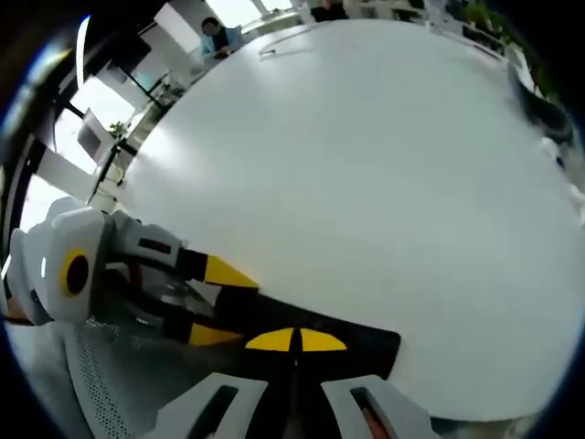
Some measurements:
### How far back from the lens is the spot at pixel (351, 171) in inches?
About 6.5 inches.

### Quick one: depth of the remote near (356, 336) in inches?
Around 4.3 inches.

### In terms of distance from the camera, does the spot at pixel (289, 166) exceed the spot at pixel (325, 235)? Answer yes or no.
yes

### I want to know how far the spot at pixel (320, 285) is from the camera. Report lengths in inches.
The spot at pixel (320, 285) sits about 5.7 inches away.

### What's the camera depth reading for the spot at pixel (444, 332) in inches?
That's 3.8 inches.

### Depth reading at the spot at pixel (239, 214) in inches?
The camera is 7.7 inches from the spot at pixel (239, 214).

